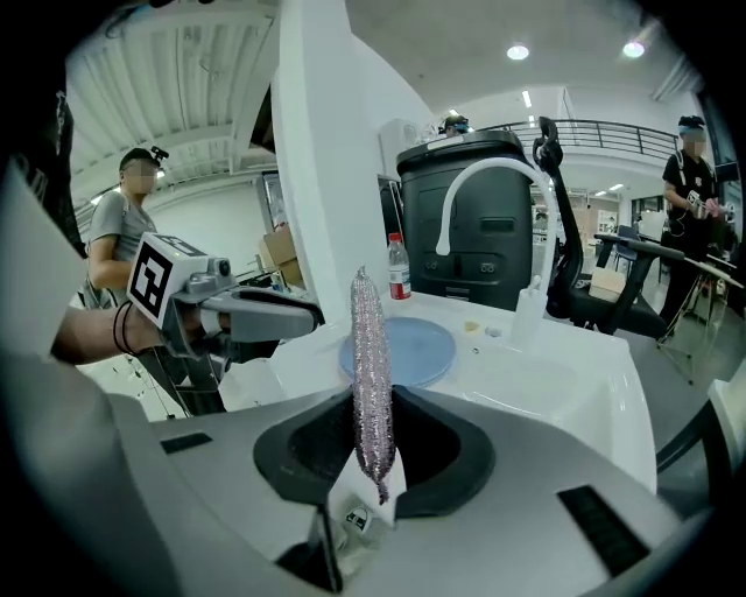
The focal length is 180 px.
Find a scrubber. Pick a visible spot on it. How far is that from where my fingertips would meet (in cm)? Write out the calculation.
Where the fingertips would meet: at (364, 381), depth ≈ 10.7 cm
Scrubber: at (373, 386), depth ≈ 8.9 cm
Forward = object depth - fingertip depth = 8.9 - 10.7 = -1.8 cm
Right of the fingertips ≈ 0.6 cm
Down from the fingertips ≈ -0.5 cm
Straight-line distance = √(forward² + right² + down²) = √((-1.8)² + 0.6² + (-0.5)²) = 2.0 cm
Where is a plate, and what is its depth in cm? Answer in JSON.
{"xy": [408, 349], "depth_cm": 40.2}
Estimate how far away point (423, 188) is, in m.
0.641
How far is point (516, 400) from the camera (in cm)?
22.5
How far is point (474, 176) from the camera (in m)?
0.505
